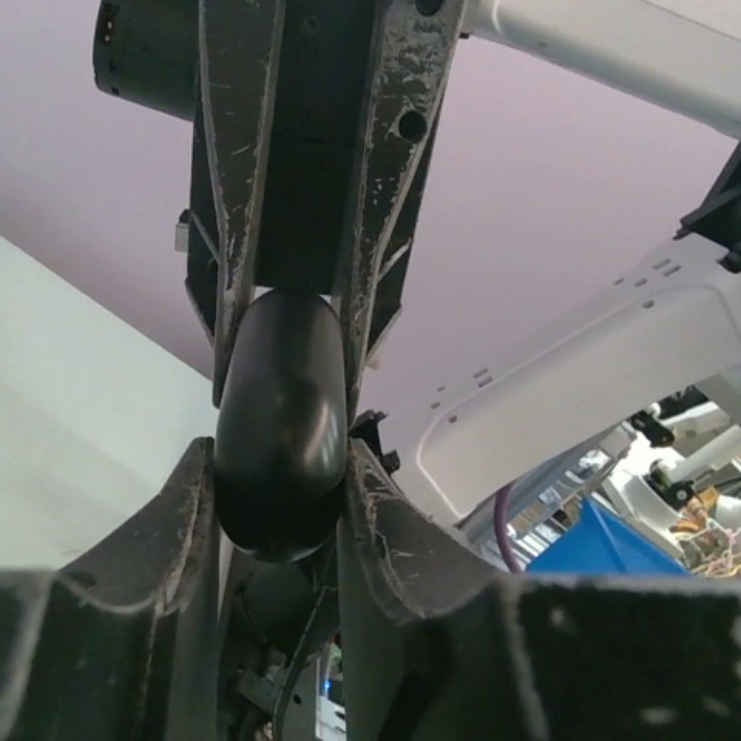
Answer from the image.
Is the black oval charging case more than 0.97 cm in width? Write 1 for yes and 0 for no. 1
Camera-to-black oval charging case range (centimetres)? around 11.4 cm
